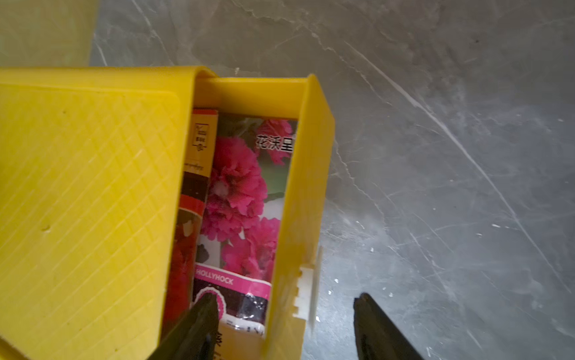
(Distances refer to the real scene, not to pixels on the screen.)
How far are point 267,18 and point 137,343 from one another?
37.8 cm

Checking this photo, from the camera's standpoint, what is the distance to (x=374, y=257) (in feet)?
0.930

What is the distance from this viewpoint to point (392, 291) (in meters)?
0.276

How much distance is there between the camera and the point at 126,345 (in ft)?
0.363

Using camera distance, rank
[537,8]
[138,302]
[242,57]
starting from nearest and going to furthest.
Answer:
[138,302], [537,8], [242,57]

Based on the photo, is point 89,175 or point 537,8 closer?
point 89,175

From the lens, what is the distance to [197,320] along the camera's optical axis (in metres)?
0.083

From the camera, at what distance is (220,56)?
0.359m

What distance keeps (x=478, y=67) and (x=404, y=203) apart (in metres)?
0.160

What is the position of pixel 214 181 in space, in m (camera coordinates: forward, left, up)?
(0.158, 0.052, -0.001)

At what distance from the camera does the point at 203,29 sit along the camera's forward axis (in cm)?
37.0

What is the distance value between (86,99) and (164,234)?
0.090m

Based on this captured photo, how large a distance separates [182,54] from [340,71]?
0.909 feet

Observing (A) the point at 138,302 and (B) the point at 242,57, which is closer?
(A) the point at 138,302

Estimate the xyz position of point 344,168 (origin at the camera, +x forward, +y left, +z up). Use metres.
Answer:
(0.296, -0.074, 0.015)

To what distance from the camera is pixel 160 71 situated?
4.18 inches

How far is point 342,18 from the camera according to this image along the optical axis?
11.83 inches

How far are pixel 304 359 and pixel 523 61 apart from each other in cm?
41.3

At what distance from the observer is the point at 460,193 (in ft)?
0.841

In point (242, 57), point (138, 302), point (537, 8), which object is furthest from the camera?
point (242, 57)

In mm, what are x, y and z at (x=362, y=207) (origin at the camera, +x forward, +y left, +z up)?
(288, -94, -32)

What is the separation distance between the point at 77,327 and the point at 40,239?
5.7cm

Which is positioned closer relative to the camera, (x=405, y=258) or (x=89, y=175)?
(x=89, y=175)
